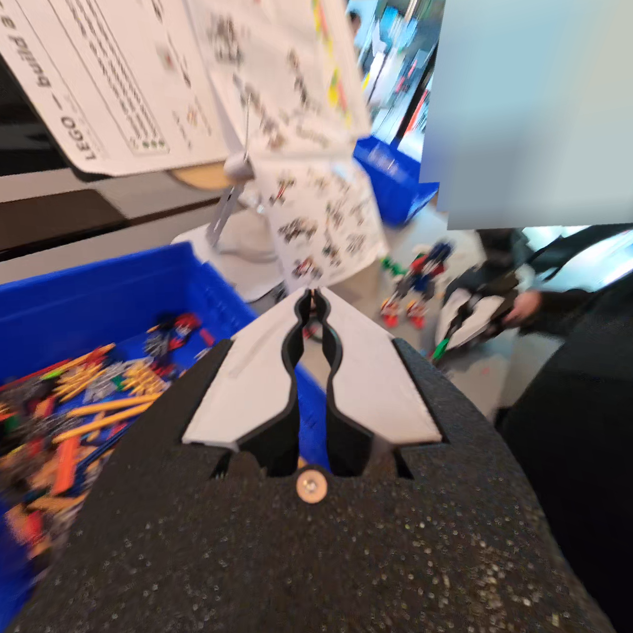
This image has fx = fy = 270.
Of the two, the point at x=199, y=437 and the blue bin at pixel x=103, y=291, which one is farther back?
the blue bin at pixel x=103, y=291
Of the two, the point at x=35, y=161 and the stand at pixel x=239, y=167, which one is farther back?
the point at x=35, y=161
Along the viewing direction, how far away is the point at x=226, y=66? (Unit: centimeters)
25.4 centimeters
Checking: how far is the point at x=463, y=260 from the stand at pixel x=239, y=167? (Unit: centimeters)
57.6 centimeters
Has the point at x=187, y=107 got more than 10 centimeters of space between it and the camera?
yes
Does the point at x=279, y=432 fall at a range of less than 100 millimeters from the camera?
yes
